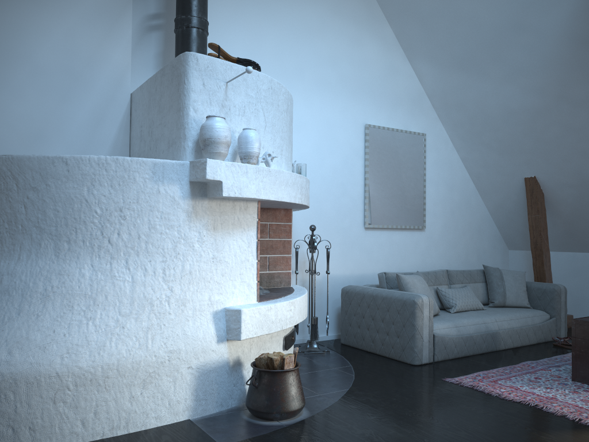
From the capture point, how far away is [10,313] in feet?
9.18

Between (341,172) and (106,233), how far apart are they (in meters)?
3.17

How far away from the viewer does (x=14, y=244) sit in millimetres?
3007

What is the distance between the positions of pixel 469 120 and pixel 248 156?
12.7 ft

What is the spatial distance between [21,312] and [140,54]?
2587mm

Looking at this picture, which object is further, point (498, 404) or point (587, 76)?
point (587, 76)

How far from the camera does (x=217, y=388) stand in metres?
3.28

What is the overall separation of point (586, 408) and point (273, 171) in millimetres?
2623

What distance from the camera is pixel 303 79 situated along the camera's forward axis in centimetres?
542

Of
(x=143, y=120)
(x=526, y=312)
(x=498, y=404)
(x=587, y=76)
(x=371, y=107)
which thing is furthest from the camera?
(x=371, y=107)

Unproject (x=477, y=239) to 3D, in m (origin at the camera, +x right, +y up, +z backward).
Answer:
(2.47, -0.25, -6.90)

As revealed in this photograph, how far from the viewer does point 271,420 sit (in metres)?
3.12

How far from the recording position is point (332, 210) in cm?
559

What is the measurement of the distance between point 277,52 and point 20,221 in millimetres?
3180

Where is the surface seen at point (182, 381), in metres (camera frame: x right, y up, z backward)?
(-0.68, -0.98, -3.11)

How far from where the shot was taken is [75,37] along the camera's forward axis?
13.2ft

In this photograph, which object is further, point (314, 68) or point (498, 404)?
point (314, 68)

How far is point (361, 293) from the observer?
5070 millimetres

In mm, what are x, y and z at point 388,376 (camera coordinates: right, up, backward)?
(761, -1255, -4130)

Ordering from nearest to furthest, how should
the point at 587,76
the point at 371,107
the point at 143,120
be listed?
the point at 143,120
the point at 587,76
the point at 371,107

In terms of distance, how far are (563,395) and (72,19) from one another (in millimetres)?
4661

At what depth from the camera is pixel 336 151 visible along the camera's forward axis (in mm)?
5640

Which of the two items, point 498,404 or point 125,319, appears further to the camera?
point 498,404
